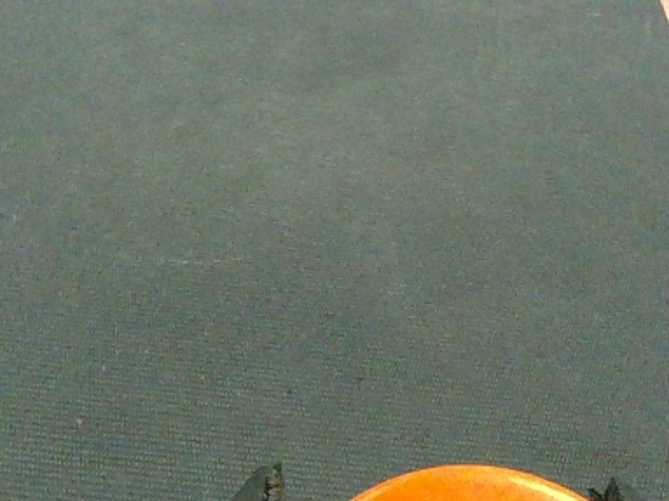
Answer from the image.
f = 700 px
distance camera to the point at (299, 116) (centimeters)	40.3
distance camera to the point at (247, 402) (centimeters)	27.1
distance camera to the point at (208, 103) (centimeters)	40.9
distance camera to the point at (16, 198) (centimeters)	35.1
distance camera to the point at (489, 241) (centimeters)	33.6
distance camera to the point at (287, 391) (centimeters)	27.5
